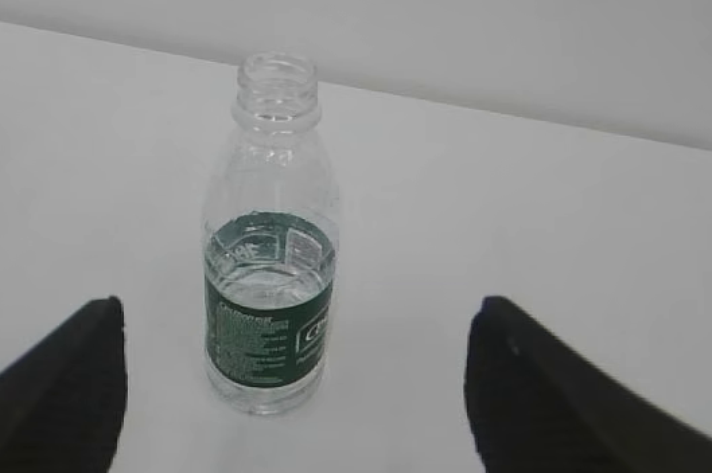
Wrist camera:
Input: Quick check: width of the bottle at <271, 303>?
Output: about 6 cm
